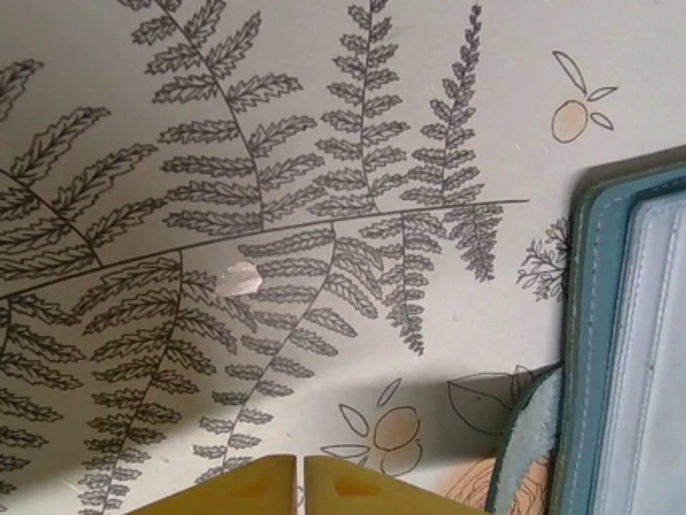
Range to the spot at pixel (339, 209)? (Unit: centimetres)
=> 10.2 cm
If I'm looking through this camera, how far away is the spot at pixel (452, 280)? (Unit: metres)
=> 0.119 m
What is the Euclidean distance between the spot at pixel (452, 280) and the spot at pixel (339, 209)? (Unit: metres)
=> 0.029 m
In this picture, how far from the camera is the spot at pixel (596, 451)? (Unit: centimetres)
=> 14.7 cm
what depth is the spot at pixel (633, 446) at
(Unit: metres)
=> 0.148 m
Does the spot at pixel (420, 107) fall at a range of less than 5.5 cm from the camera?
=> no
